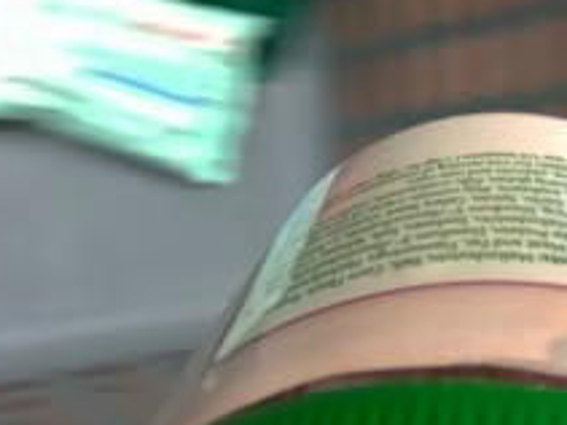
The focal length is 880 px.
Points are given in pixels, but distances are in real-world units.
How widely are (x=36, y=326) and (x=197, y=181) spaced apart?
3.59 inches

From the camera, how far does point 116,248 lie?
0.41 meters

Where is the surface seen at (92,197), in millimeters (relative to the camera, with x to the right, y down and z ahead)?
(-79, -7, 401)

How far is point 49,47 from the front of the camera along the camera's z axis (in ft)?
1.17

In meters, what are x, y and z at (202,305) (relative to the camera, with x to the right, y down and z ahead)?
(-0.035, 0.043, 0.422)

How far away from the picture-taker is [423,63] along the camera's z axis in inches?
15.34

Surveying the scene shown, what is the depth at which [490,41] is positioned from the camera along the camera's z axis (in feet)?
1.16

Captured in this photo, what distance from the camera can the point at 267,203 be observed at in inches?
17.26

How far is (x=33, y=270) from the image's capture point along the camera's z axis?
1.279 ft

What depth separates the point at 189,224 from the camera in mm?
421

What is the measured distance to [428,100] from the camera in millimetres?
388

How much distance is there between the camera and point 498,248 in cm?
7.3

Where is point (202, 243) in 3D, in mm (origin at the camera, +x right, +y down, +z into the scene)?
(-35, 14, 423)
